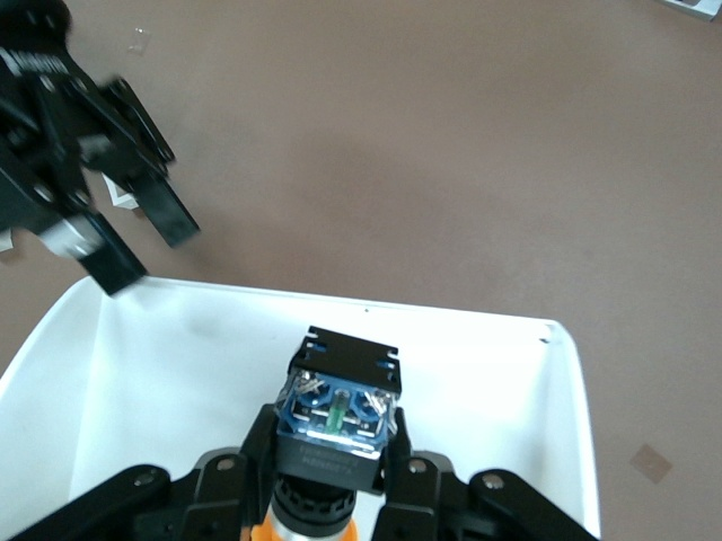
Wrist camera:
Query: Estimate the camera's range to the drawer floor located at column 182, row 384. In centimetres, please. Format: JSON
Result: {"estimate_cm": 25.3}
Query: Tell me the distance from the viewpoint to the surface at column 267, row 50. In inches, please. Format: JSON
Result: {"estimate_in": 19.0}
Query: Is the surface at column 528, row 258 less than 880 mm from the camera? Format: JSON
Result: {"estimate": true}
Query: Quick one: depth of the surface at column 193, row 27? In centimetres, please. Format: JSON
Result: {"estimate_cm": 49.7}
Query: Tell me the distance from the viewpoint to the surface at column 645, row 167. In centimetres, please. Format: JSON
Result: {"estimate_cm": 42.0}
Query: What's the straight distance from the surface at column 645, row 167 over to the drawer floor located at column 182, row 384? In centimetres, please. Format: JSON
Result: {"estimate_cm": 44.8}
